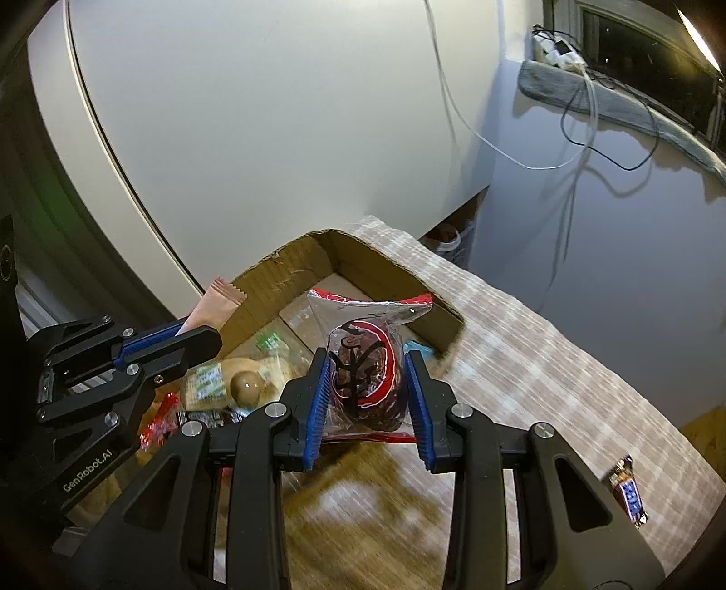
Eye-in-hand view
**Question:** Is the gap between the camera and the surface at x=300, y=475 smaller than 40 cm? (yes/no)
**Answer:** Yes.

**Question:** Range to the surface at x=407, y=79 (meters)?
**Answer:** 0.283

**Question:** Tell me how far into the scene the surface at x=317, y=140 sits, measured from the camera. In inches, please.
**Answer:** 10.4

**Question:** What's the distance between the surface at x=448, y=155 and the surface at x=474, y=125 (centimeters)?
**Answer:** 9.8

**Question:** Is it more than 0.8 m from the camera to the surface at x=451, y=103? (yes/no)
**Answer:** No.

